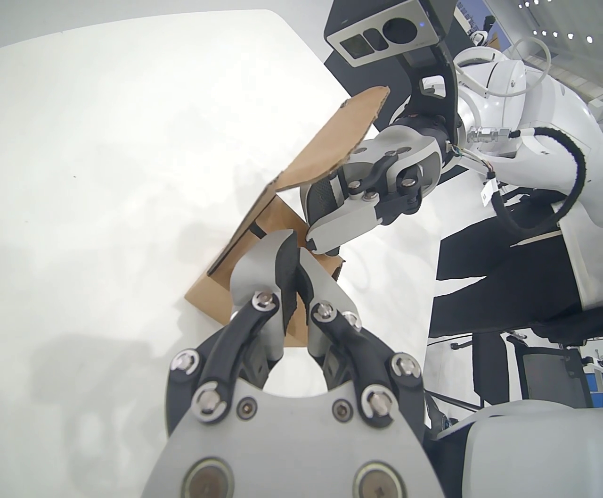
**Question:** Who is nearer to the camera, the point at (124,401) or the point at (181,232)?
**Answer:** the point at (124,401)

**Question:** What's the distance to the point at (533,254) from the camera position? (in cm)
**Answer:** 55.2 centimeters

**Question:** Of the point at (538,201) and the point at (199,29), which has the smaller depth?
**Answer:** the point at (199,29)

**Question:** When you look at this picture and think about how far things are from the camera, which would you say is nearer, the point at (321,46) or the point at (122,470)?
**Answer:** the point at (122,470)

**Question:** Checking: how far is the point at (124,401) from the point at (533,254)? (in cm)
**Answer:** 85.6 centimeters

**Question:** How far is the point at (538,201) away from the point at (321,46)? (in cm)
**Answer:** 241.8 centimeters

